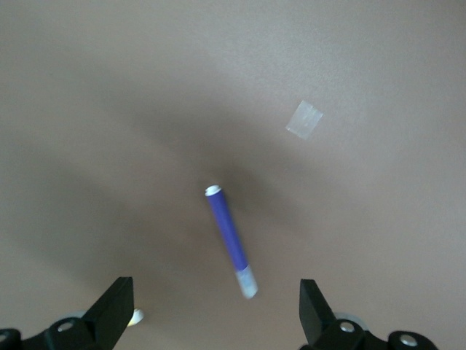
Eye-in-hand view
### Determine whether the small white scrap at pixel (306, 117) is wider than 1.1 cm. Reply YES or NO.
YES.

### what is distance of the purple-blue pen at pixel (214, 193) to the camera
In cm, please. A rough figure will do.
Approximately 29 cm.

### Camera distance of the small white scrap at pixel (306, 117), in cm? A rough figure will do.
Approximately 26 cm.

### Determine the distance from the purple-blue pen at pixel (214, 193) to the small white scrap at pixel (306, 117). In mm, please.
Approximately 117 mm.

